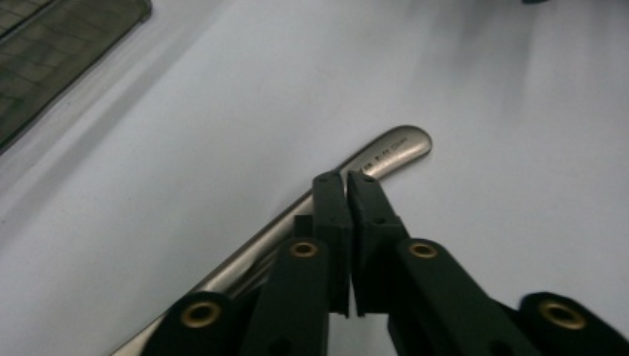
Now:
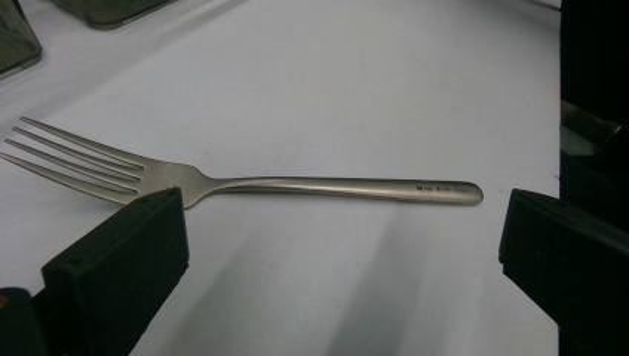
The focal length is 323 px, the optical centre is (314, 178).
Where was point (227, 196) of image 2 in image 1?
out of view
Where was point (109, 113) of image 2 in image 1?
out of view
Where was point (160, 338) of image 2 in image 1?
out of view
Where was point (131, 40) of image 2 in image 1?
out of view
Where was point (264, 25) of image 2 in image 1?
[170, 145]
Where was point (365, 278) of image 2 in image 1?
out of view
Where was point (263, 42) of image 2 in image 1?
[168, 187]
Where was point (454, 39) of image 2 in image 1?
[479, 69]
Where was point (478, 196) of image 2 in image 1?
moved
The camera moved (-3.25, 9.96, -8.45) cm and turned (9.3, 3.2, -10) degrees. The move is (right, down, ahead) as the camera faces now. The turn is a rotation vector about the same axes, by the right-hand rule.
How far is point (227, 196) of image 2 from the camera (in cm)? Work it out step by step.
In image 1: out of view, so can't triangulate
Depth by eye ≈ 13.5 cm
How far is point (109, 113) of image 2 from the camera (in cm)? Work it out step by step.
In image 1: out of view, so can't triangulate
Depth by eye ≈ 14.8 cm
